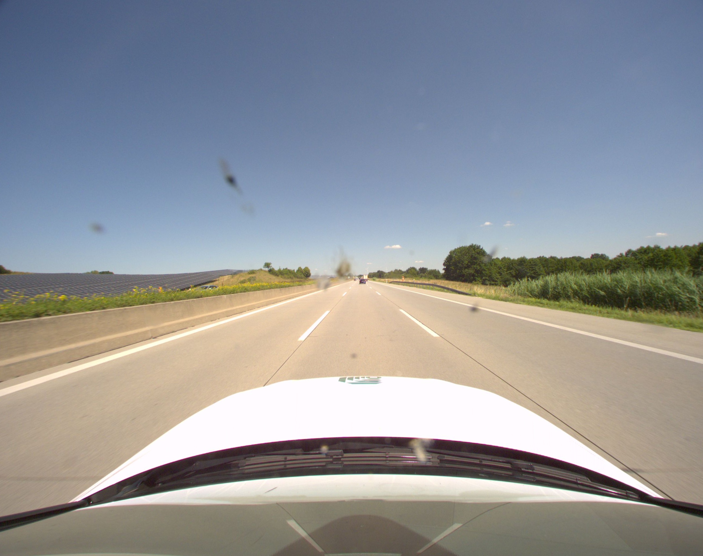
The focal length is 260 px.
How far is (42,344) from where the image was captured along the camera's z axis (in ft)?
15.7

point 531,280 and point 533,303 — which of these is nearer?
point 533,303

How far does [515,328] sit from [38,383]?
1011 cm

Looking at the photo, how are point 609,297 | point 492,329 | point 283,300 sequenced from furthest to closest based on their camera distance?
point 283,300 → point 609,297 → point 492,329

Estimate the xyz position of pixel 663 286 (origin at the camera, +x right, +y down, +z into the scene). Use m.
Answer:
(13.21, 0.44, 11.32)

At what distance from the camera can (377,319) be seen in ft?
31.7

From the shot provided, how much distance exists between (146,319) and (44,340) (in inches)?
93.2

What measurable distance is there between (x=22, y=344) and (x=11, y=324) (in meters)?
0.36

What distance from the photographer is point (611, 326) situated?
7.60 meters

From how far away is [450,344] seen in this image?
590cm

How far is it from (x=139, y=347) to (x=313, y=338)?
3.98 meters

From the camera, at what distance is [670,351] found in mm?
5279

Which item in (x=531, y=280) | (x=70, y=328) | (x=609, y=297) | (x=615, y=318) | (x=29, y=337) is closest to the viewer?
(x=29, y=337)

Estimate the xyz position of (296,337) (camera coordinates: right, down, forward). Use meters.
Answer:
(-1.57, 1.59, 6.92)

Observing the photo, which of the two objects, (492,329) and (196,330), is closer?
(492,329)

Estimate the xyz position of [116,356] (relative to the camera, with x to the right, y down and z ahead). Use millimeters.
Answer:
(-4955, 1630, 5425)

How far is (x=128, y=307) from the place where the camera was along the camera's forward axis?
6.68 m

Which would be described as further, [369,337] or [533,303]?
[533,303]

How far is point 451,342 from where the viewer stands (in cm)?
604

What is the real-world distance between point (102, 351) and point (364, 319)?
23.0 ft

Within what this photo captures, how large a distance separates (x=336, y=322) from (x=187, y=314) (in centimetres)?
501

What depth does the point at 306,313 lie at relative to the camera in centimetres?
1177

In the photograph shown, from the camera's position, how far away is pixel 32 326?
470 centimetres
